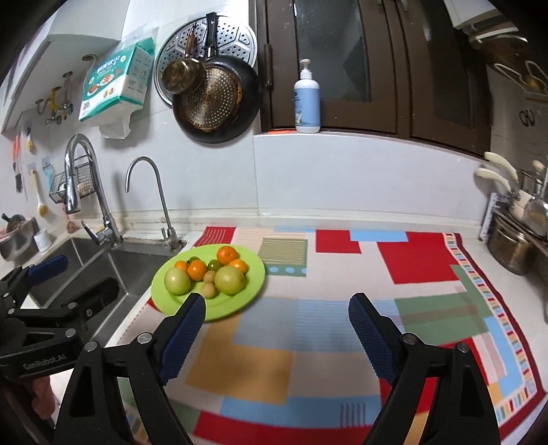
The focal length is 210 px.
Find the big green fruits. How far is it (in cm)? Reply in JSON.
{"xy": [177, 281], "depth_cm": 32.8}
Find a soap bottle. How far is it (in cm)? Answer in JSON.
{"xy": [307, 99], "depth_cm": 40.1}
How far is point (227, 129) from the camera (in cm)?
42.5
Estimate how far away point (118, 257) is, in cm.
50.2
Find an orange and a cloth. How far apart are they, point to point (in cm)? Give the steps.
Orange: pixel (227, 255), depth ≈ 39.9 cm
Cloth: pixel (343, 342), depth ≈ 25.5 cm
Difference across the image ≈ 21.7 cm
Depth difference = 39.9 - 25.5 = 14.4 cm
Distance = √(difference across the image² + depth difference²) = √(21.7² + 14.4²) = 26.0 cm
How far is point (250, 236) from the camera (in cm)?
52.4
